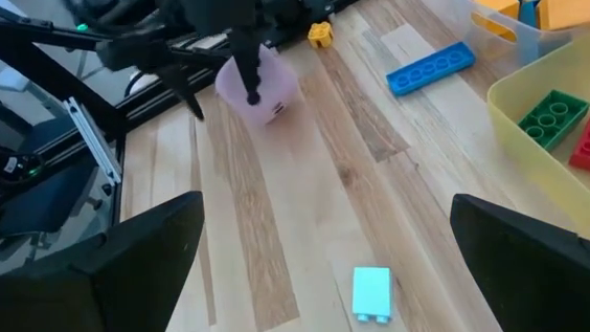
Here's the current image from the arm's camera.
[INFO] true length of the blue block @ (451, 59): 98 mm
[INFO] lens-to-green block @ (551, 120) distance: 304 mm
